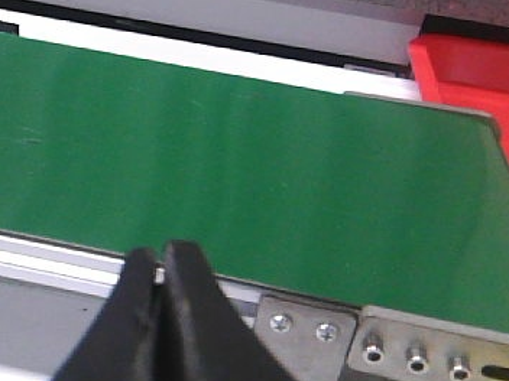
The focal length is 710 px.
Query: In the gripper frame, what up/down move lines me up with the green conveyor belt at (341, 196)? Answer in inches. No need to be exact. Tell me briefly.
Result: Go 3 inches down.
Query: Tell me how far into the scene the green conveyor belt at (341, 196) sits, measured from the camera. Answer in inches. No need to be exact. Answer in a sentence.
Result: The estimated depth of the green conveyor belt from the camera is 12 inches.
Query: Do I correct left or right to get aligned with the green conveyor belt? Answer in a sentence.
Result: With the gripper as reference, the green conveyor belt sits to the right.
